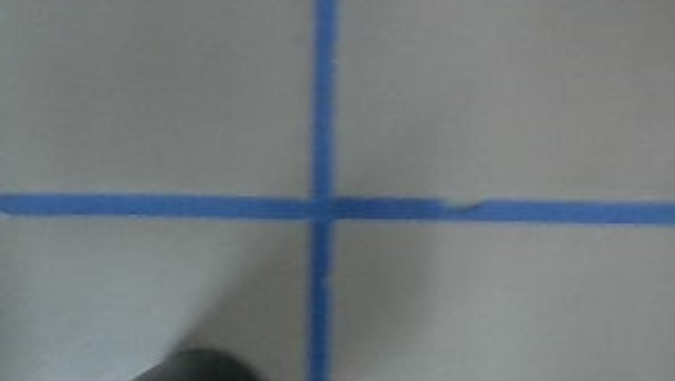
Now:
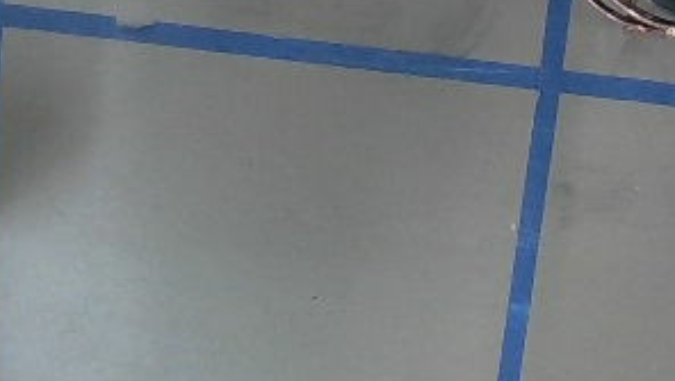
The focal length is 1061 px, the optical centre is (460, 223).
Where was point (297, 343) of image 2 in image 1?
out of view
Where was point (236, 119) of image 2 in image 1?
[567, 288]
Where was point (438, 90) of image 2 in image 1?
out of view
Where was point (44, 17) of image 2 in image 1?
[371, 204]
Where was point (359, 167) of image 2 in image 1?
out of view
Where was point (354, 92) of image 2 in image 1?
out of view
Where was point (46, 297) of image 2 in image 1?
out of view
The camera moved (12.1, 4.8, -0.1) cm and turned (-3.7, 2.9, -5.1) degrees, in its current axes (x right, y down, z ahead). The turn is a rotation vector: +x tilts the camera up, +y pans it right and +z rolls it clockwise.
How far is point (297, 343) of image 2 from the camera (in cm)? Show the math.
Same point in image 1: out of view, so can't triangulate
Estimated depth ≈ 48.5 cm
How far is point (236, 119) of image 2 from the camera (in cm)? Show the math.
Same point in image 1: (567, 288)
Lens distortion: small
Without the rotation = (567, 288) rotated by (3.7, -2.9, 5.1) degrees = (510, 226)
Shift in x = 510 − 236 = 274 px
Pixels from centre = 510 − 460 = 50 px
Depth = (focal length × move right − pixels from centre × move ahead) ÷ shift = (1061 × 12.1 − 50 × (-0.1)) ÷ 274 = (12838.1 − (-5)) ÷ 274 = 12843.1 ÷ 274 = 46.9 cm
